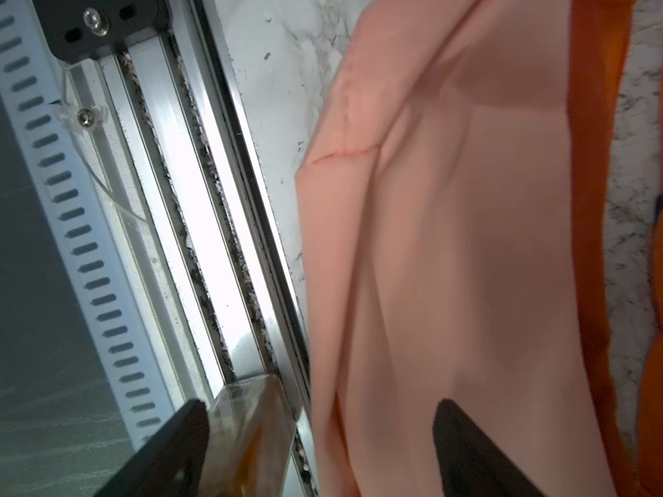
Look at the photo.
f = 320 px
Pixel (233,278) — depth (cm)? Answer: The depth is 20.2 cm.
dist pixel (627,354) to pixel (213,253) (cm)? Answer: Somewhere around 26.0 cm.
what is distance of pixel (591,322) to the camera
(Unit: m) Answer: I'd say 0.190 m.
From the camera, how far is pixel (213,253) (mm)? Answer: Its depth is about 200 mm.
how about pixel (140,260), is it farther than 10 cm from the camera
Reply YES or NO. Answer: YES
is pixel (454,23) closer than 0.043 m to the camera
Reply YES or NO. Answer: NO
